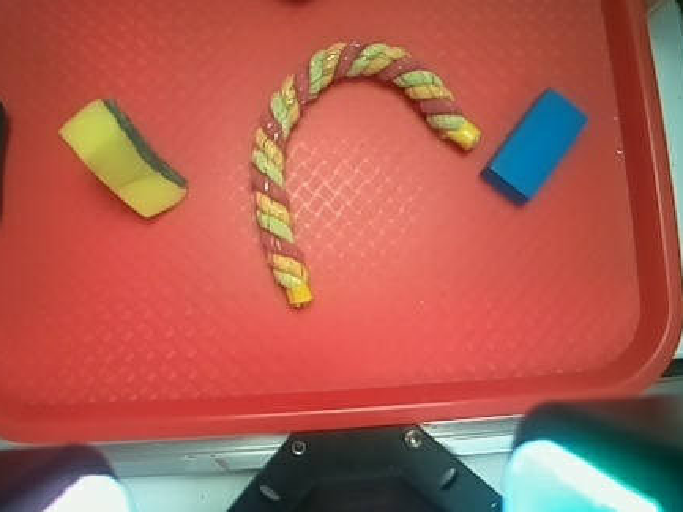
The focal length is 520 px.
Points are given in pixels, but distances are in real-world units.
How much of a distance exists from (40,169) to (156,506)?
19.8cm

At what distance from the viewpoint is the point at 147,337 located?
0.275 meters

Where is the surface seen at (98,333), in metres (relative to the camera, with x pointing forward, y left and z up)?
(0.274, 0.132, -0.041)

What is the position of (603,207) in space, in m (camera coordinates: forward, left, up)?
(0.295, -0.147, 0.028)

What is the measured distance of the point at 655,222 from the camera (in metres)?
0.284

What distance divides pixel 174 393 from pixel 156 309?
1.81 inches

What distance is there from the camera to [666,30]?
1.032 feet

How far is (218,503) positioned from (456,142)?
23.5 cm

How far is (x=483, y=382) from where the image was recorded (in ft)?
0.912

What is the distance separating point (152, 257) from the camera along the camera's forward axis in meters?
0.281

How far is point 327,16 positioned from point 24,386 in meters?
0.267

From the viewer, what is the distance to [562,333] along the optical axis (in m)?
0.285

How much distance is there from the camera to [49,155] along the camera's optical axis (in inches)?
11.27

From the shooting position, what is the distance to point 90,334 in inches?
10.77

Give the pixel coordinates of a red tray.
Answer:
(319, 367)
